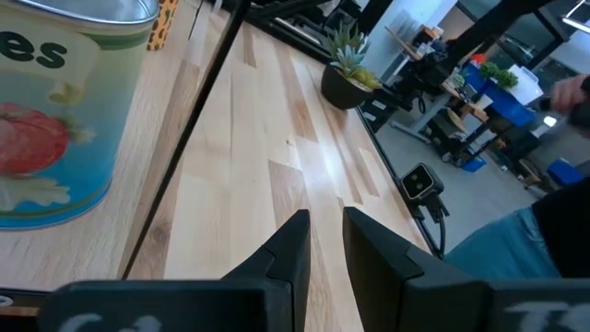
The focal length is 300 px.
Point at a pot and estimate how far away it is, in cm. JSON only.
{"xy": [343, 93], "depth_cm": 54.9}
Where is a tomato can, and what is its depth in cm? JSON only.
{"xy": [75, 41], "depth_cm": 8.3}
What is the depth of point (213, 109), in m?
0.344
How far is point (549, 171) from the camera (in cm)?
363.4
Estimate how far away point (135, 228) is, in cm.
15.9
